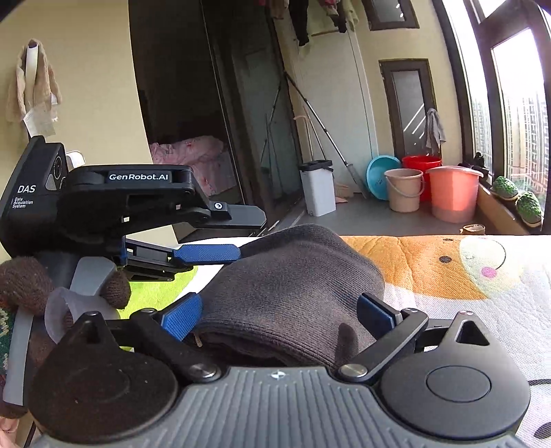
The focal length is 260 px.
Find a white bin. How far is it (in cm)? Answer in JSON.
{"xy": [316, 174], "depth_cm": 173.7}
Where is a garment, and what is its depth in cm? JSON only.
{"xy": [284, 304], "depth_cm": 13.6}
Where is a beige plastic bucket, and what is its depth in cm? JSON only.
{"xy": [404, 182], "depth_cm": 151.8}
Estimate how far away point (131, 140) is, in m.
0.700
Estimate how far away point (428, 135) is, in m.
1.692
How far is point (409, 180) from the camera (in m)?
1.497
